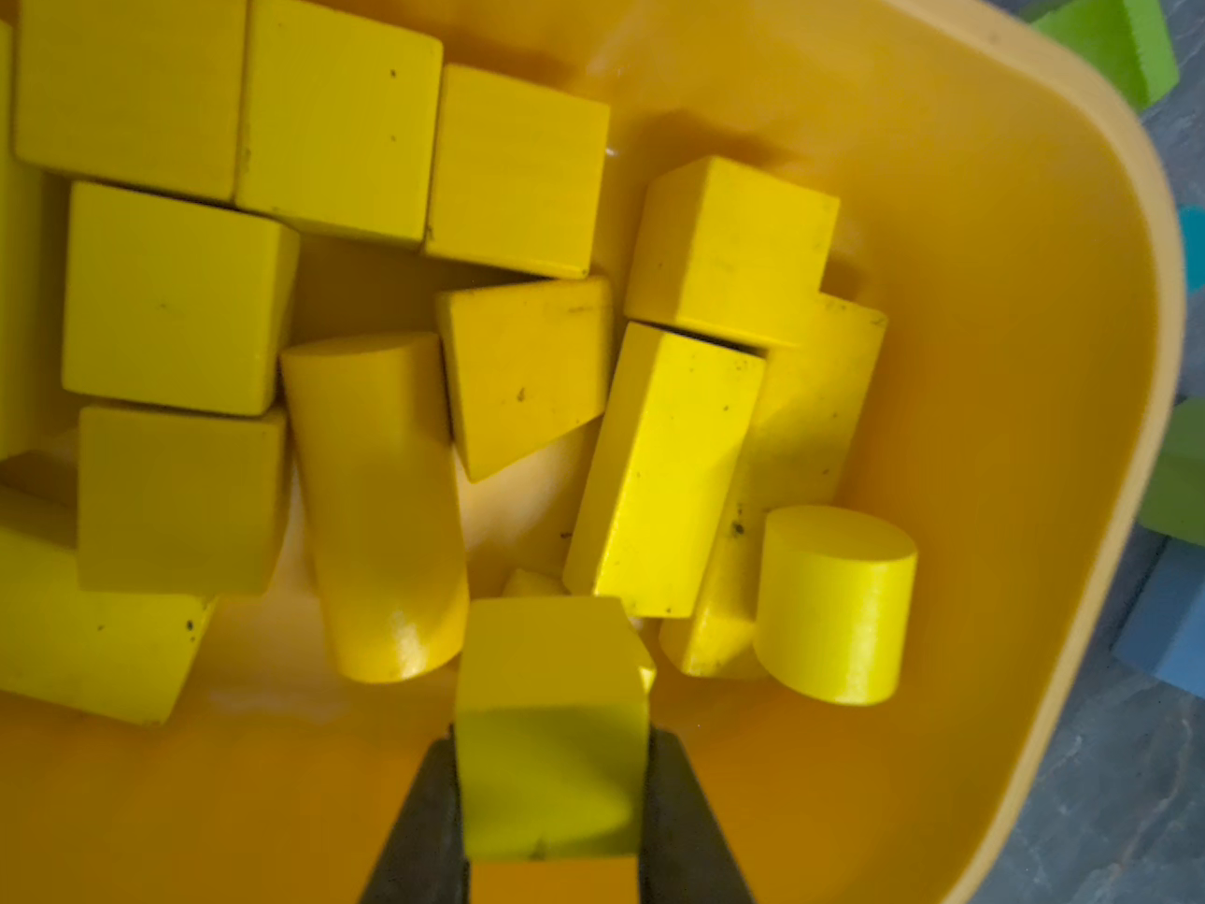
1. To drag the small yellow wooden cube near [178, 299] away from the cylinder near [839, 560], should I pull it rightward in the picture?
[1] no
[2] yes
1
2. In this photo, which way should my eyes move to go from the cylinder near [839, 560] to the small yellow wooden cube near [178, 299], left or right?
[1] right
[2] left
2
